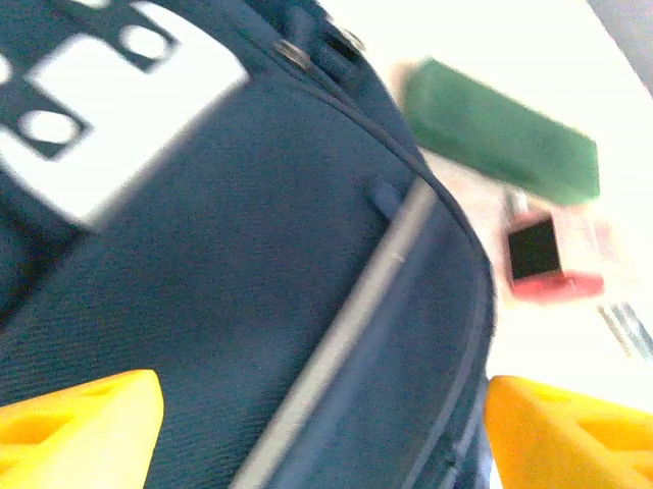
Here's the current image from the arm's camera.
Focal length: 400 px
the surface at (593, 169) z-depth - 362 mm
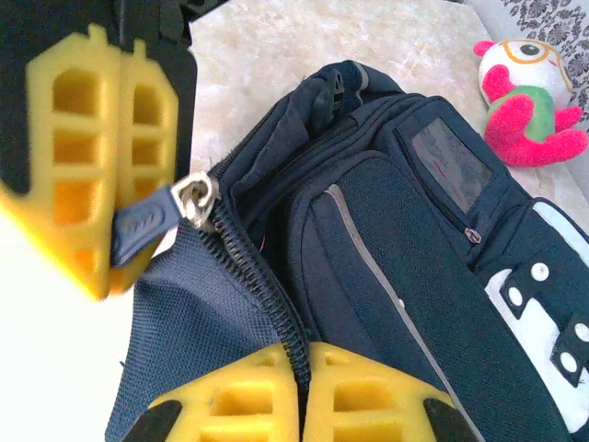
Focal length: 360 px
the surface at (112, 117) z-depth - 83 mm
